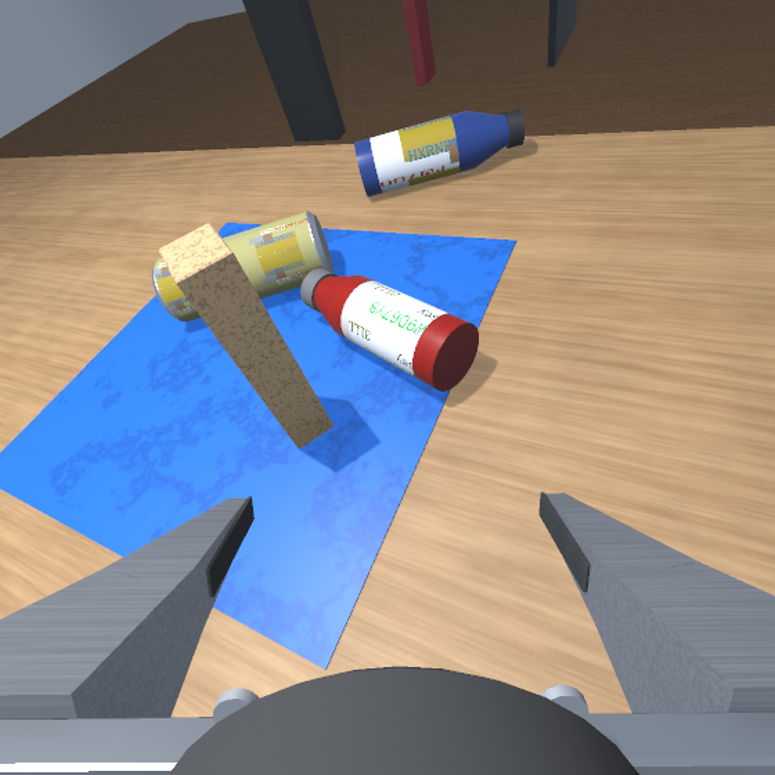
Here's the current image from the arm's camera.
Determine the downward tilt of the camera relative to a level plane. 49°.
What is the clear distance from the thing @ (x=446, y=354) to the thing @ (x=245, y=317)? 0.041 m.
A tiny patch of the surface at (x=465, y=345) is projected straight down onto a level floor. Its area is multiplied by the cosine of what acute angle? 90°.
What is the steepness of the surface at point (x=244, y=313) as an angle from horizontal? 90°.
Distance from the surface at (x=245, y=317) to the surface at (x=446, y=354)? 0.110 m.
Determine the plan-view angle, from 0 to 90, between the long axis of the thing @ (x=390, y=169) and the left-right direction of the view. 4°.
